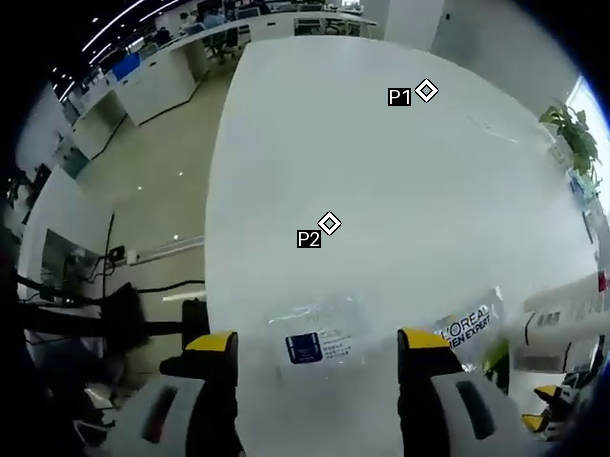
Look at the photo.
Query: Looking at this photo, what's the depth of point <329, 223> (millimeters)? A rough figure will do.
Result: ~158 millimeters
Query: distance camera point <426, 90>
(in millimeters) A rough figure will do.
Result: ~264 millimeters
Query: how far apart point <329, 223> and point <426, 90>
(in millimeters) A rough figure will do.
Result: ~364 millimeters
